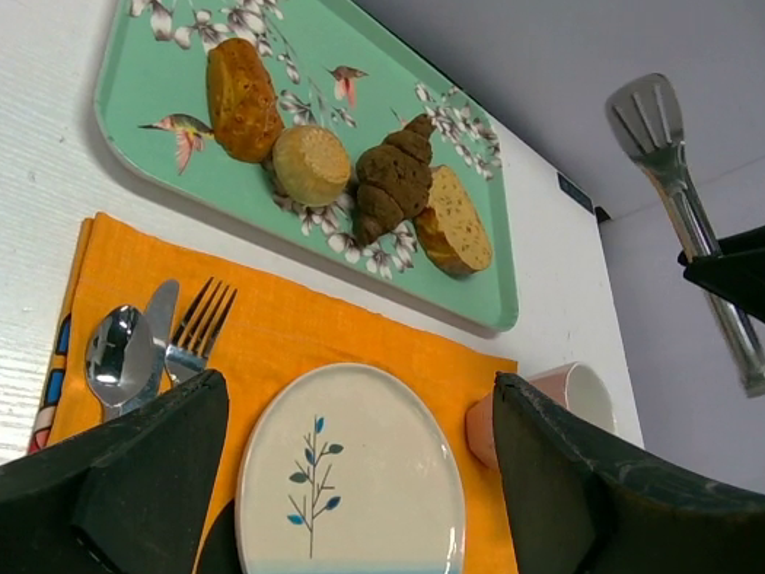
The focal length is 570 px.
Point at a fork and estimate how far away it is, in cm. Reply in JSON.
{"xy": [206, 315], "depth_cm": 36.0}
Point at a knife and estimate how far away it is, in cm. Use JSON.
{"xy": [161, 308], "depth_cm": 34.7}
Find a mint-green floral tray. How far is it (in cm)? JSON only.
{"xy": [346, 75], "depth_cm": 55.7}
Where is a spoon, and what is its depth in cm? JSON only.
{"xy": [118, 357], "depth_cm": 30.9}
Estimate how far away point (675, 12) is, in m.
0.645
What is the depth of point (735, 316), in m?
0.428
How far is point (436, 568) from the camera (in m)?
0.430
